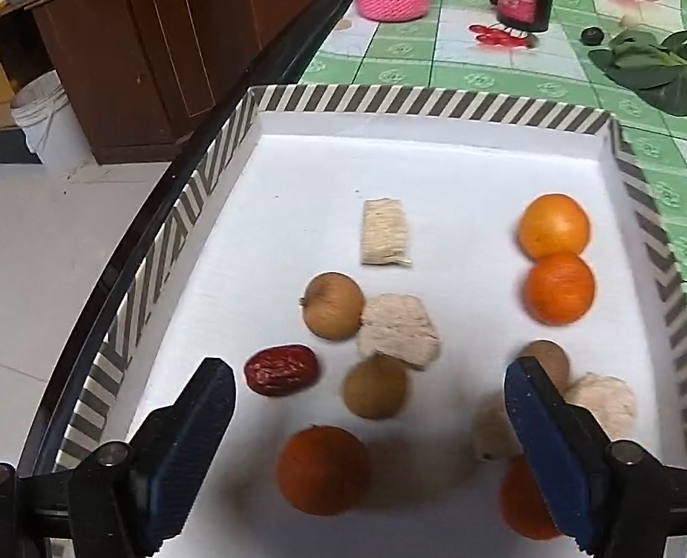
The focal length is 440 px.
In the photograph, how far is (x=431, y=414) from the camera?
162 mm

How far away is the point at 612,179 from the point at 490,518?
19.3 centimetres

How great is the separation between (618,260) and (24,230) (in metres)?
1.83

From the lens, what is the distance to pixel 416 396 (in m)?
0.17

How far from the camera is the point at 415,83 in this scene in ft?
1.01

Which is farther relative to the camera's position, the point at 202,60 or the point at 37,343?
the point at 202,60

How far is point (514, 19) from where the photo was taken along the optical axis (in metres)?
0.36

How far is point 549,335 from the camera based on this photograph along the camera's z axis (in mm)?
176

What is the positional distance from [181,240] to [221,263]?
25mm

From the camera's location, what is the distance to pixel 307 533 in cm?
13.8

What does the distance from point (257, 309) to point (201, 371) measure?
0.297 feet

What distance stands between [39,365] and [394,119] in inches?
49.87

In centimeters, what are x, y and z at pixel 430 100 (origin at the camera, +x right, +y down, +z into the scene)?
(4.9, -10.1, 23.5)

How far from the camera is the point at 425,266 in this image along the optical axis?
0.20 m

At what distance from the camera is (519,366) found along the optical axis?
0.343ft

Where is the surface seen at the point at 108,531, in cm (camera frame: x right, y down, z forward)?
(-3.7, 4.0, 5.5)

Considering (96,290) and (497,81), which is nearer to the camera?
(96,290)

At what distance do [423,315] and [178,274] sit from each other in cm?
11.4

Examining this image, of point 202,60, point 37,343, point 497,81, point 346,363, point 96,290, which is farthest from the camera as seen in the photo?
point 202,60

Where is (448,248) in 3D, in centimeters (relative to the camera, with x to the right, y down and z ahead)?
(5.0, -1.4, 20.9)

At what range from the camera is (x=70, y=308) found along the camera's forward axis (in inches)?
45.83

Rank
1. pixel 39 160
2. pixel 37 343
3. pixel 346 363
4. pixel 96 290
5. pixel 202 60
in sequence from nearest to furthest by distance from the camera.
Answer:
pixel 346 363, pixel 96 290, pixel 37 343, pixel 202 60, pixel 39 160

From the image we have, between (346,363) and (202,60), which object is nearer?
(346,363)
